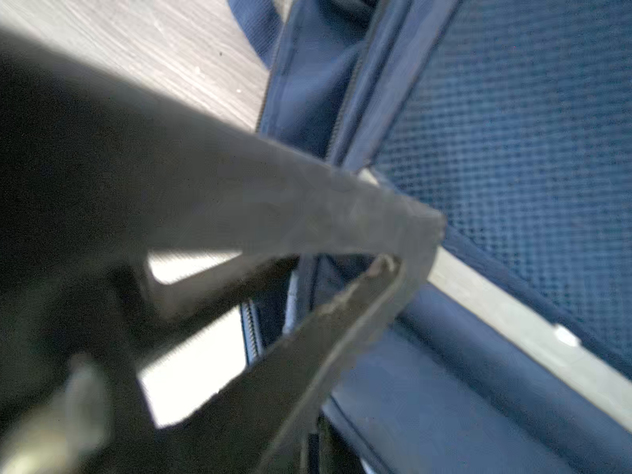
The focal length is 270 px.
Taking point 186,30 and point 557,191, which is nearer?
point 557,191

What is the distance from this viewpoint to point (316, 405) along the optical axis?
61 millimetres

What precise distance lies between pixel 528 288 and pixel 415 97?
0.183ft

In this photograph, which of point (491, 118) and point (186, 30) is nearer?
point (491, 118)

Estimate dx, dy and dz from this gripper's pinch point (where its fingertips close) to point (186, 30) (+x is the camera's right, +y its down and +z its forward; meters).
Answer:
(-0.086, -0.181, 0.085)

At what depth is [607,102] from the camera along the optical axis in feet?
0.20

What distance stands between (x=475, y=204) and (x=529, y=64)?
0.03 metres

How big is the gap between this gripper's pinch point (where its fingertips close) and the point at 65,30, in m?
0.31

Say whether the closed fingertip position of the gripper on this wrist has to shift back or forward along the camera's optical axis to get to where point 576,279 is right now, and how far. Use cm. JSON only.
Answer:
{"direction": "back", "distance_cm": 2.7}

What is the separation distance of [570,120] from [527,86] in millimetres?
13

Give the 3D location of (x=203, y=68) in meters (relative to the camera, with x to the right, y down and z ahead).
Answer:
(-0.075, -0.105, 0.178)

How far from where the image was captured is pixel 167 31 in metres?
0.18

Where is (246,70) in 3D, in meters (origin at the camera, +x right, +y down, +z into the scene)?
(-0.044, -0.099, 0.168)

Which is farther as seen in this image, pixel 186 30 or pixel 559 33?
pixel 186 30

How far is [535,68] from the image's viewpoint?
0.207 feet

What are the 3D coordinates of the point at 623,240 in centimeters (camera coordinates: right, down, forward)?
(7.3, 0.1, 6.3)

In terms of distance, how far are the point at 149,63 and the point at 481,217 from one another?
0.23m

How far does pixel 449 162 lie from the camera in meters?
0.07

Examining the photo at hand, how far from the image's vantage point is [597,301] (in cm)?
6.6

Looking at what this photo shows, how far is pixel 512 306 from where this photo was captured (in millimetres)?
73

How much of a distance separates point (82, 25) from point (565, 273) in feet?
1.07

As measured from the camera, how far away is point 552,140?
6.4 cm

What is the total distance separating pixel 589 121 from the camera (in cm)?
6.2

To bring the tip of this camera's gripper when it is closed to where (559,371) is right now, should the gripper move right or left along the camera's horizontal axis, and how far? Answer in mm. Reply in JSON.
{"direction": "right", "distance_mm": 69}
